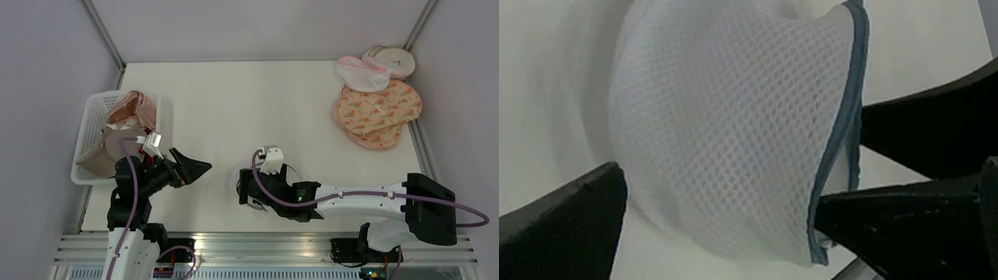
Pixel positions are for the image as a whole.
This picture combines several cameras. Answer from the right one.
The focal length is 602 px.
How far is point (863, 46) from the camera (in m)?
0.271
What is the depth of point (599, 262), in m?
0.131
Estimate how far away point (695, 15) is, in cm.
30.2
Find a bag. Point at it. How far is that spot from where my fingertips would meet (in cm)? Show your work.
Where the fingertips would meet: at (796, 173), depth ≈ 14.9 cm
Bag: at (717, 129), depth ≈ 27.0 cm
Ahead = object depth − fingertip depth = 27.0 − 14.9 = 12.1 cm
Right of the fingertips ≈ -3.7 cm
Down from the fingertips ≈ -0.4 cm
Straight-line distance = √(ahead² + right² + down²) = √(12.1² + (-3.7)² + (-0.4)²) = 12.7 cm
